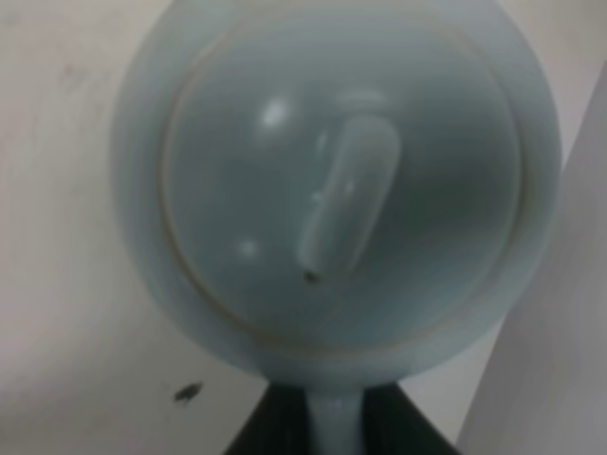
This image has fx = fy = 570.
Depth to the spot at column 17, row 264, please. Report lengths in centimetres. Tell me briefly.
Answer: Approximately 14.9 centimetres.
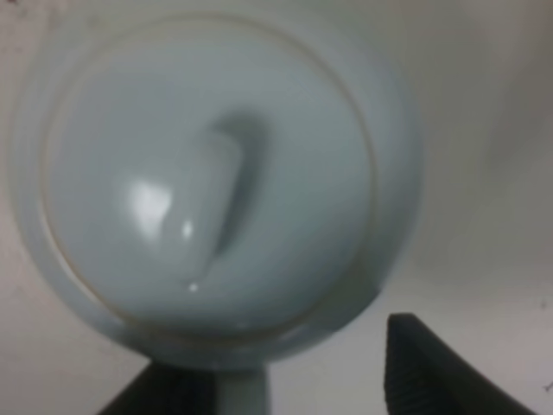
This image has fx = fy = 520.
Depth to the spot at column 540, row 188, please. Report lengths in centimetres. Tell me briefly.
Answer: Approximately 15.0 centimetres.
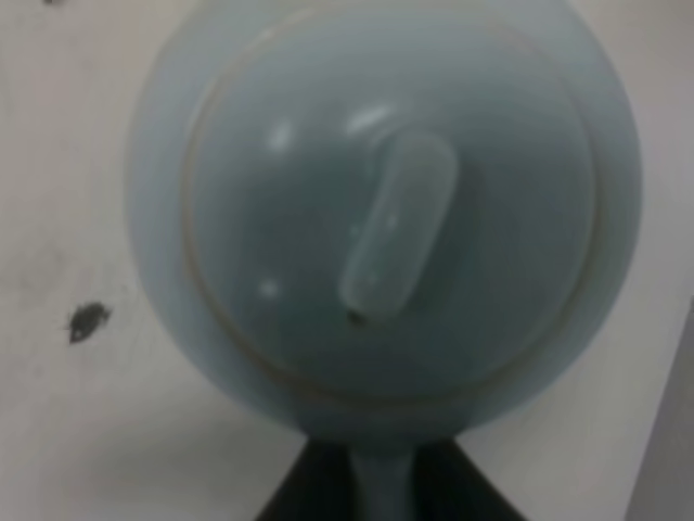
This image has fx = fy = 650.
Depth to the spot at column 55, row 345, please. Report lengths in centimetres. Tell me briefly.
Answer: Approximately 16.9 centimetres.
